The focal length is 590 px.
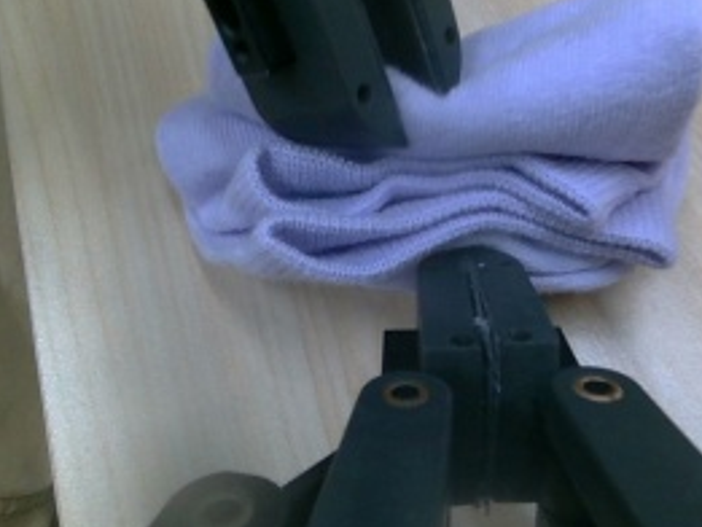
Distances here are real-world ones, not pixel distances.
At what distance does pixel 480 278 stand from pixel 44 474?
0.205 m

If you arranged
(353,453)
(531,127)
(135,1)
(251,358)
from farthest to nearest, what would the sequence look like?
1. (135,1)
2. (251,358)
3. (531,127)
4. (353,453)

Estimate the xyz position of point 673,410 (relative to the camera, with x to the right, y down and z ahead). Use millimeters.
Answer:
(57, 26, 98)

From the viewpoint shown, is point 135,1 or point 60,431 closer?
point 60,431

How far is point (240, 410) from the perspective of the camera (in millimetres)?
116

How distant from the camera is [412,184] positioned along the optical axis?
0.096 meters

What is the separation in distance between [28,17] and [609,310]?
7.17 inches

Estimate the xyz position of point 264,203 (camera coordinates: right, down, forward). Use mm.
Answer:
(-14, -10, 98)

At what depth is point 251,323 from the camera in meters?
0.123

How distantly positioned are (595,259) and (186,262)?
0.086 m

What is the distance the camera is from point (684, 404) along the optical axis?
9.8 centimetres

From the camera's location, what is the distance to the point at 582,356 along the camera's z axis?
0.347 feet

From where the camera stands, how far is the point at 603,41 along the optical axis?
0.266 feet

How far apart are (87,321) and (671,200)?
0.121m

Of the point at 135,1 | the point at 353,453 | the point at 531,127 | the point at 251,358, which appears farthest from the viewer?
the point at 135,1

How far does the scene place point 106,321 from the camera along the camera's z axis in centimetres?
13.1

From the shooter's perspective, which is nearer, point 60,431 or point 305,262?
point 305,262

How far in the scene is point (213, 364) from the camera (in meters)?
0.121

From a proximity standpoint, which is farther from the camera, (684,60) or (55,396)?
(55,396)

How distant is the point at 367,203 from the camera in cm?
9.7

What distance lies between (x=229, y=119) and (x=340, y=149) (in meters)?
0.026

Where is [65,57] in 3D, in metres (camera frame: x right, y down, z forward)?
(-0.079, -0.058, 0.172)

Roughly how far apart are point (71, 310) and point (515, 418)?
0.340 ft
